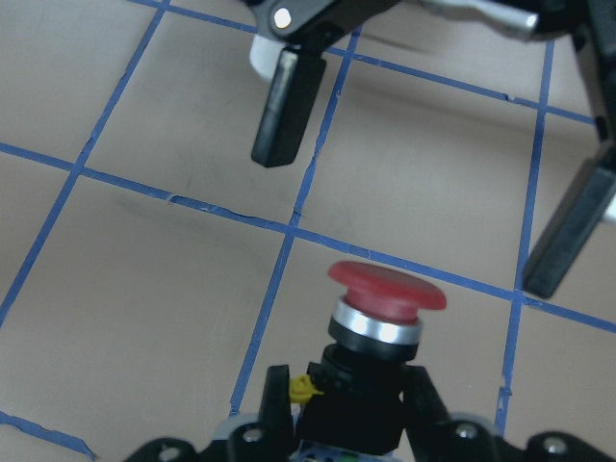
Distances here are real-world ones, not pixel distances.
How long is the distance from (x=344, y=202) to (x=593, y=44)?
0.38 metres

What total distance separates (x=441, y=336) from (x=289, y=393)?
331mm

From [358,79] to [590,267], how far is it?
327mm

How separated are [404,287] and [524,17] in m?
0.08

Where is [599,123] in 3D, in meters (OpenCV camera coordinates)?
(0.070, -0.026, 0.110)

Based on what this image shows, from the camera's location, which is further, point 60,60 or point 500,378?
point 60,60

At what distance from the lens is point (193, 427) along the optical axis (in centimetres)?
40.1

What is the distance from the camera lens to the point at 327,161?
19.48 inches

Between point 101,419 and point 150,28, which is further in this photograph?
point 150,28

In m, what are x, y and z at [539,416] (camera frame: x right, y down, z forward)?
(0.209, 0.173, 0.419)

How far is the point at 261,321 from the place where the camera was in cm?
43.5

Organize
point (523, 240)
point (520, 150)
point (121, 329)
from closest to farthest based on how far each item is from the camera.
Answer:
point (121, 329) → point (523, 240) → point (520, 150)

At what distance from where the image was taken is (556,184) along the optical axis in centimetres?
50.0

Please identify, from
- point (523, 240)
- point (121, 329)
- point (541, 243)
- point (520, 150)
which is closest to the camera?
point (541, 243)

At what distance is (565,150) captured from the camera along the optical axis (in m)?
0.51

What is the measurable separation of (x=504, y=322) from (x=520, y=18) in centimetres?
38.9

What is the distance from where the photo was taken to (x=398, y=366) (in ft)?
0.47

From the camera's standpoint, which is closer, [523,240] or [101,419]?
[101,419]

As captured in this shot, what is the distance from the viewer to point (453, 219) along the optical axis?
0.48 m

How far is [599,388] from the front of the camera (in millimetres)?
431

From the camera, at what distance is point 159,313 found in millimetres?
434

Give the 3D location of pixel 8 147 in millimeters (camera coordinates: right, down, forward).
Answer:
(-332, -90, 484)

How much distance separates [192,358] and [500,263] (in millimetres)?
322
